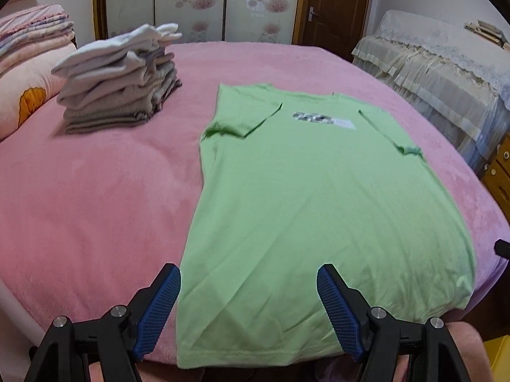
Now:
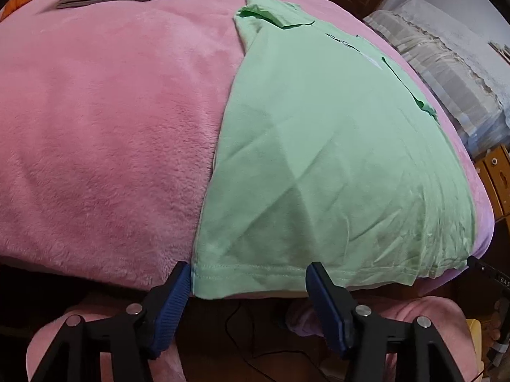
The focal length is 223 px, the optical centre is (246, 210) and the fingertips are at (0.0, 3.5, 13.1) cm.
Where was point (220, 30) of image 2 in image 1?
[187, 166]
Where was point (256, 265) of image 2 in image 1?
[215, 350]
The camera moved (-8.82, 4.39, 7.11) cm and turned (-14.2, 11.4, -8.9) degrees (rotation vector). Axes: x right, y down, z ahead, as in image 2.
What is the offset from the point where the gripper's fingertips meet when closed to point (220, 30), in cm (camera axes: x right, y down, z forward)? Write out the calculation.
In image 1: (187, 166)
Lens distortion: large, but it mostly cancels out here
Corrected for the turn = (187, 166) rotated by (14.2, -11.4, 8.9) degrees = (142, 84)
Disparity in x = 142 - 220 = -78 px
Pixels from centre = 142 - 246 = -104 px
Depth = (focal length * move right - pixels from centre * move ahead) / disparity = (223 * (-8.82) - (-104) * 7.11) / (-78) = (-1966.86 - (-739.44)) / (-78) = -1227.42 / (-78) = 15.7 cm
Right of the camera ~ -2.4 cm
Down from the camera ~ -16.9 cm
From the fingertips = (right, down, depth) - fingertips = (-2.4, -16.9, 15.7) - (0.0, 3.5, 13.1) = (-2.4, -20.4, 2.6) cm
Would closing now pinch that exact spot? no
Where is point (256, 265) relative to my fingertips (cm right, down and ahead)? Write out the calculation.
In image 1: (215, 350)
Lens distortion: too large to triangulate
Depth by eye ~ 11.0 cm
Right of the camera = (x - centre x) * depth / focal length = (256 - 246) * 11.0 / 223 = 0.5 cm
Down from the camera = (y - centre y) * depth / focal length = (265 - 210) * 11.0 / 223 = 2.7 cm
From the fingertips = (right, down, depth) - fingertips = (0.5, 2.7, 11.0) - (0.0, 3.5, 13.1) = (0.5, -0.8, -2.1) cm
Would closing now pinch that exact spot? maybe
